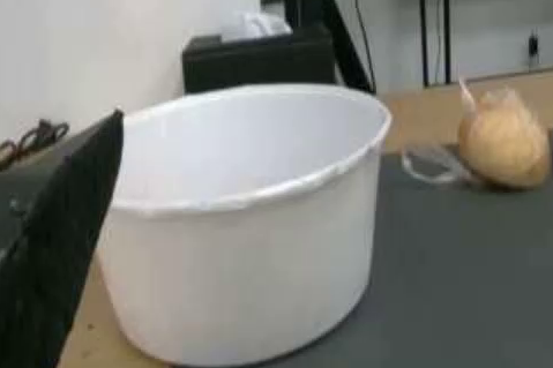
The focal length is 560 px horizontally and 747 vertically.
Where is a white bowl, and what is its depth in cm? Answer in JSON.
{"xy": [237, 246], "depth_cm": 30.8}
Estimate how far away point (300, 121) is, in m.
0.488
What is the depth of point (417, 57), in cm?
317.2
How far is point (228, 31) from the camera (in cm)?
79.7
